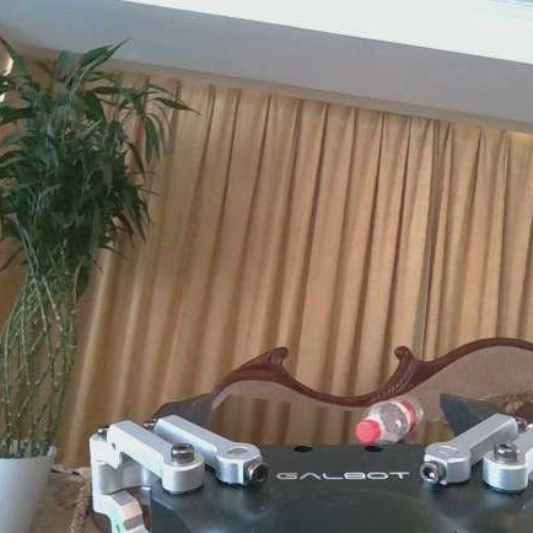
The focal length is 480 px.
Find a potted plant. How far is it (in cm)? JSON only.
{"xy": [64, 192], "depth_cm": 195.2}
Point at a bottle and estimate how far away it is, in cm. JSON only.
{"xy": [392, 419], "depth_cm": 76.6}
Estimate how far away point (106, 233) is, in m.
2.290
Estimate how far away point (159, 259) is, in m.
2.736
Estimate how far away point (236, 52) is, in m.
2.316
